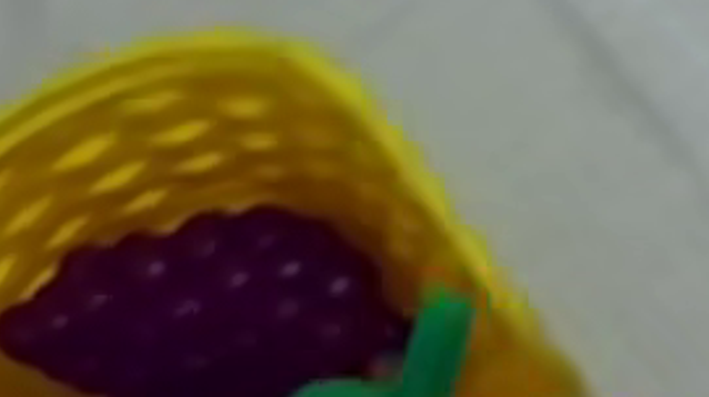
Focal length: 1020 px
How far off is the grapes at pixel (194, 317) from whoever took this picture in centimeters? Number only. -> 27.9
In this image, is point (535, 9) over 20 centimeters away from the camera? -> Yep
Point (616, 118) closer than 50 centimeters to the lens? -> Yep
